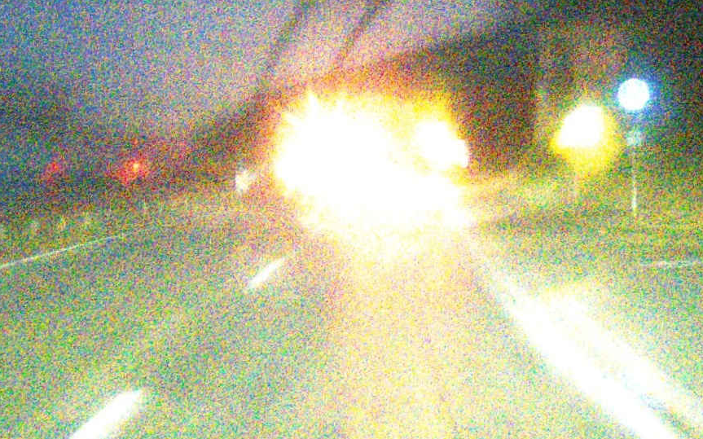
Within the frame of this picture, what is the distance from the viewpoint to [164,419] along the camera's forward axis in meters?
8.40

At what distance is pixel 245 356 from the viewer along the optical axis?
10.9 meters

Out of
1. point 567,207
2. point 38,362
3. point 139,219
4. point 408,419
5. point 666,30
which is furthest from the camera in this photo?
point 567,207

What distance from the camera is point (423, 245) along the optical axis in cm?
2603

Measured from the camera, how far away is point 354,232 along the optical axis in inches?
1032

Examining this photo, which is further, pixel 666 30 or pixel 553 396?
pixel 666 30

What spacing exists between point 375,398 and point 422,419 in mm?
1205

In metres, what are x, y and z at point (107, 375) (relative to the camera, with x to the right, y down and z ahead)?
(-1.84, 1.12, 10.06)

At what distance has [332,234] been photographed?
26046 mm

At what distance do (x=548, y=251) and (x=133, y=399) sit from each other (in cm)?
2801

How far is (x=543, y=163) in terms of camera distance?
36.0 m

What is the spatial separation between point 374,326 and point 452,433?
204 inches

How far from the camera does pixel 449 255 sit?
85.3 ft

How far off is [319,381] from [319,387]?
0.67 ft

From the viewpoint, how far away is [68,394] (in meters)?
9.50

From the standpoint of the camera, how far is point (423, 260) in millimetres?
26117

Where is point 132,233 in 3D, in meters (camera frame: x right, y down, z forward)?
(-4.70, 0.27, 28.51)

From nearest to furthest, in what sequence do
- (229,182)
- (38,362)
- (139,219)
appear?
(38,362) < (139,219) < (229,182)

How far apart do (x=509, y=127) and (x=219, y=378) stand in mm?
26743

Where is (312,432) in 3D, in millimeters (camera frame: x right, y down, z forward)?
(-231, 1223, 8002)

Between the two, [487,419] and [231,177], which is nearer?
[487,419]

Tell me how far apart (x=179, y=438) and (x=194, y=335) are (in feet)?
16.2

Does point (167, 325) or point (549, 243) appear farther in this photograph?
point (549, 243)
